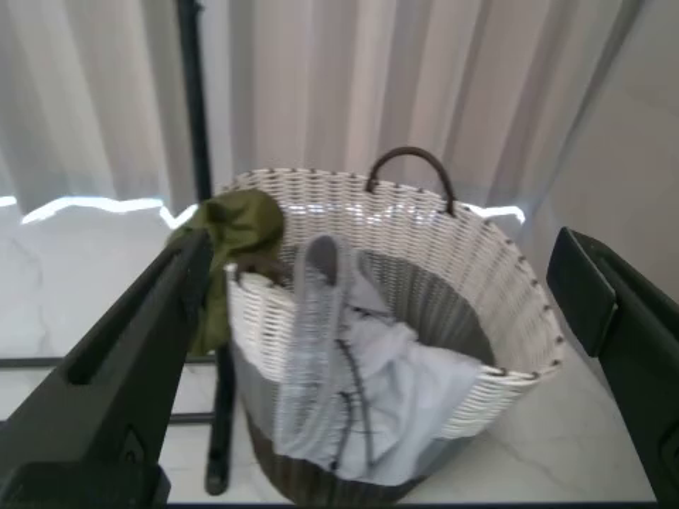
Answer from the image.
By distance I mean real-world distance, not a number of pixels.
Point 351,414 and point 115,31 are 4 ft apart.
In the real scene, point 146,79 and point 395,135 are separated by 2 ft, point to point.
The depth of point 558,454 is 3 ft.
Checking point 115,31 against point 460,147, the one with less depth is point 115,31.
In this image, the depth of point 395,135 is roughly 5 ft.
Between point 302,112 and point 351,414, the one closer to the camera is point 351,414.
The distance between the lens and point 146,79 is 4 ft.
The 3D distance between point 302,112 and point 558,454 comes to 4 ft.
